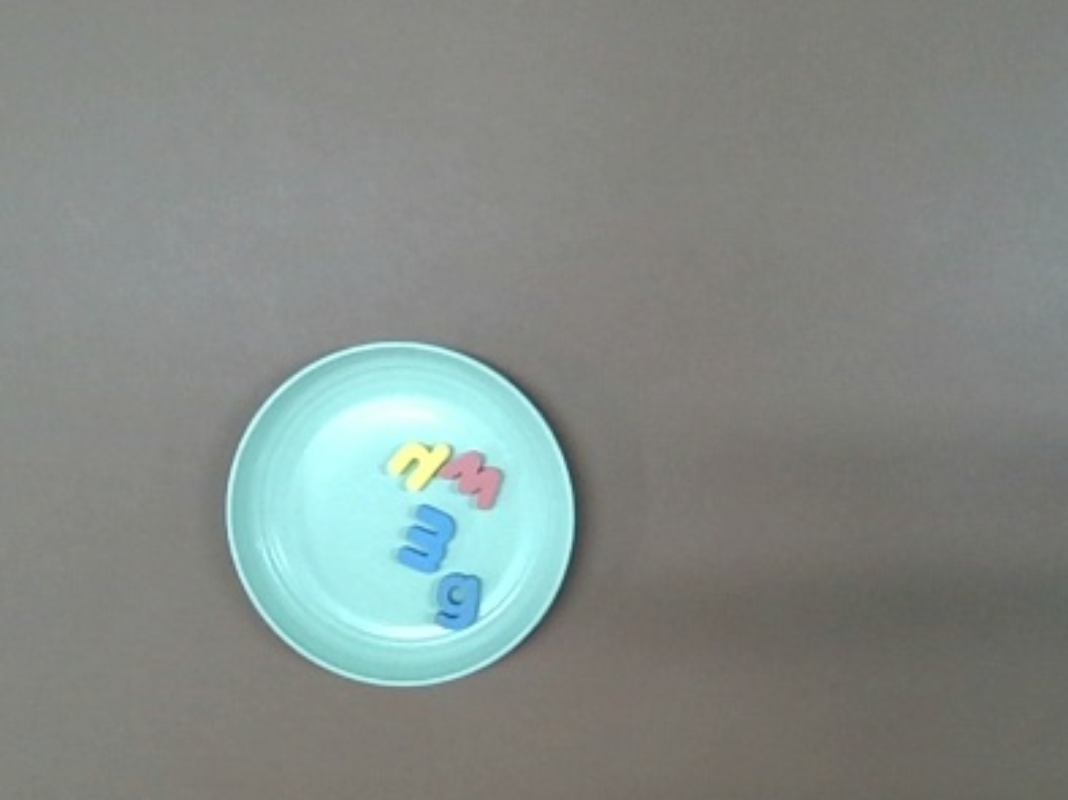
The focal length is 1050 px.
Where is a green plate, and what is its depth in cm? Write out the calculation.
Position in the image: (397, 494)
Edges: (229, 513), (573, 513)
Span in pixels = 573 - 229 = 344 px
Real span ≈ 19.7 cm
Depth = focal length * real span / span in pixels = 1050 * 19.7 / 344 = 60.1 cm
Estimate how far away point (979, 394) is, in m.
0.605
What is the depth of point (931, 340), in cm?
60.2
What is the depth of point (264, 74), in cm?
59.3
